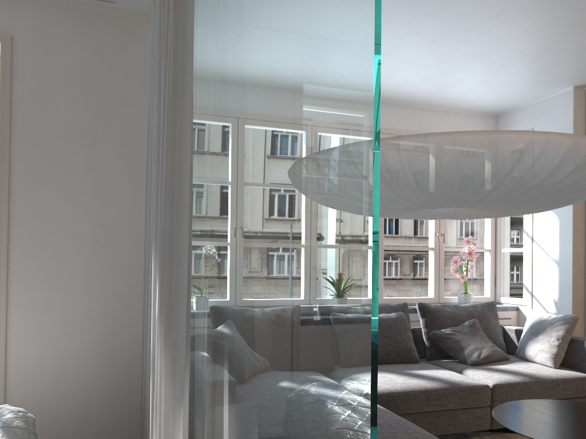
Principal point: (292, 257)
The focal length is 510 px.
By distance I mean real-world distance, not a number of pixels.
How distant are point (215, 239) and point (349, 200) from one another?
93 cm

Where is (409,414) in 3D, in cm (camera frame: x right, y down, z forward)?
(74, 100, 323)

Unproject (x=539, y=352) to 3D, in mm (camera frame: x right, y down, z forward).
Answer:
(1932, 748, 3960)

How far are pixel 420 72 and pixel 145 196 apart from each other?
251cm

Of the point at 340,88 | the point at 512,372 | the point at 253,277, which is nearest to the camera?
the point at 340,88

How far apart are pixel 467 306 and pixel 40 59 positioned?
378 centimetres

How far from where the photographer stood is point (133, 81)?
10.6ft

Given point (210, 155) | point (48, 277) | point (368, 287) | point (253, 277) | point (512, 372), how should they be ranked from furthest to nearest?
1. point (512, 372)
2. point (48, 277)
3. point (210, 155)
4. point (253, 277)
5. point (368, 287)

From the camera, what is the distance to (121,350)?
320cm

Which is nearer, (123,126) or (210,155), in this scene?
(210,155)

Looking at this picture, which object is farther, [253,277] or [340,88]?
[253,277]

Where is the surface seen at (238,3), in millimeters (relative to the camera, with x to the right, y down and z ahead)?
(-136, -634, 1263)

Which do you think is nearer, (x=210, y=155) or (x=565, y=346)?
(x=210, y=155)

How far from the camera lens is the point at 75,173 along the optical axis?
3.12 m

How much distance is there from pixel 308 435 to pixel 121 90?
300 cm

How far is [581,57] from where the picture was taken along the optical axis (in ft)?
12.5

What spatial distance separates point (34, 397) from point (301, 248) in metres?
2.86

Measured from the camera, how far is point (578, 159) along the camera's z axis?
5.60ft

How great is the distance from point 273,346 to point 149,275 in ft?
6.35

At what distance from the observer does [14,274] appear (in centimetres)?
300

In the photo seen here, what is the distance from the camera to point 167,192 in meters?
1.59

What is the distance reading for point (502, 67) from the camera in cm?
402

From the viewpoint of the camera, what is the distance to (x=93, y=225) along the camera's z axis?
315cm
